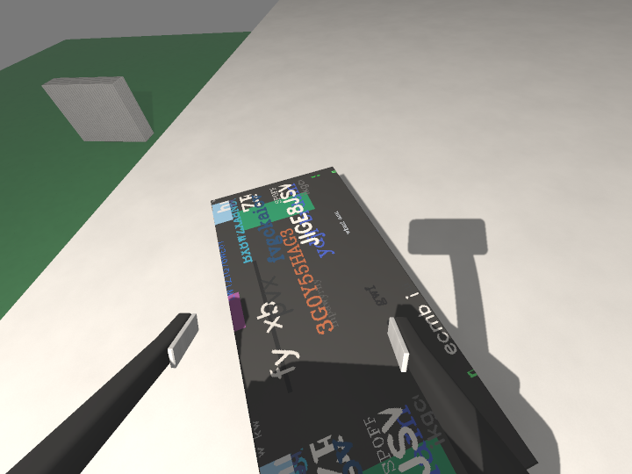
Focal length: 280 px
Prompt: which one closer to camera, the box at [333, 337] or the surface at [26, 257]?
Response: box at [333, 337]

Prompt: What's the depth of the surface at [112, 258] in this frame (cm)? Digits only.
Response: 26.9

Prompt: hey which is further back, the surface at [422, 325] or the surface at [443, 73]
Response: surface at [443, 73]

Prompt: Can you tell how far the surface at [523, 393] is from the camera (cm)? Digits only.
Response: 17.6

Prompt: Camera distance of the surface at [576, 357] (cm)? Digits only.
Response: 18.7

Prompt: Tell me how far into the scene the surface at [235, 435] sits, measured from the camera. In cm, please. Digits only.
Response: 17.2

